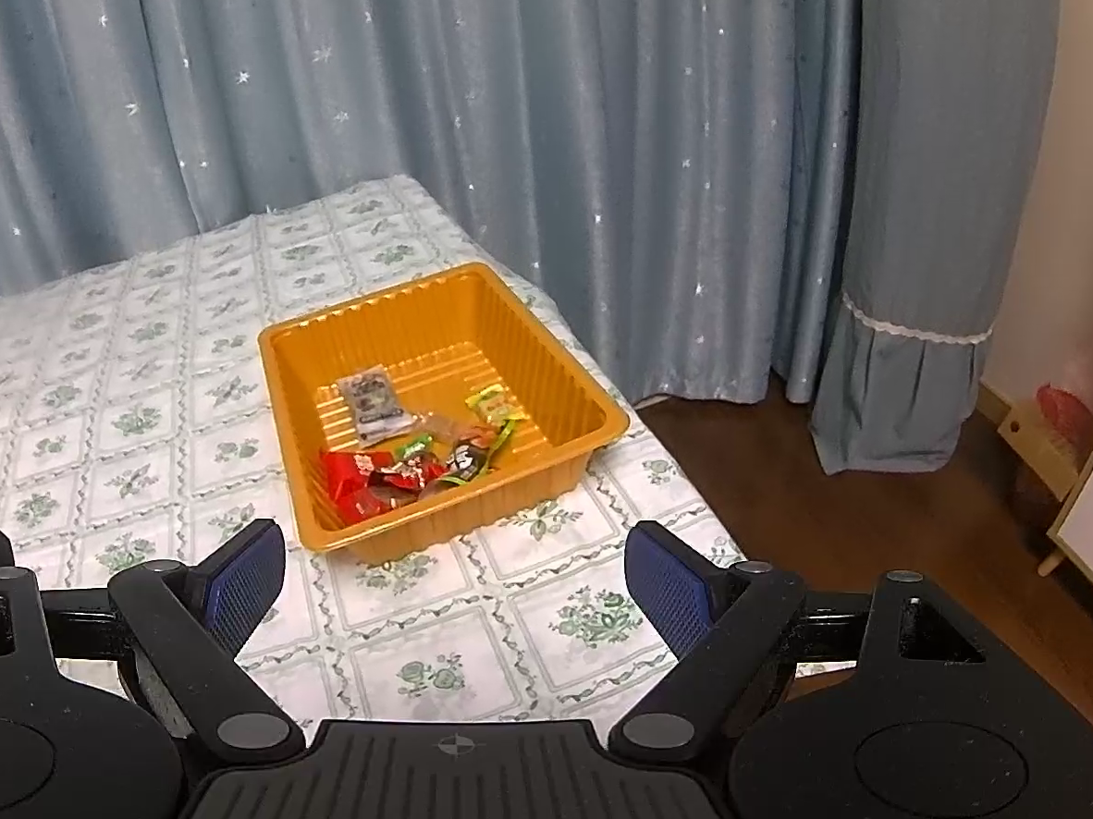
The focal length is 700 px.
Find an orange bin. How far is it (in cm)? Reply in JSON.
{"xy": [454, 333], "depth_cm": 63.9}
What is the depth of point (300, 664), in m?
0.39
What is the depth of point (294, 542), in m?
0.47
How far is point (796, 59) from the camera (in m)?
1.14
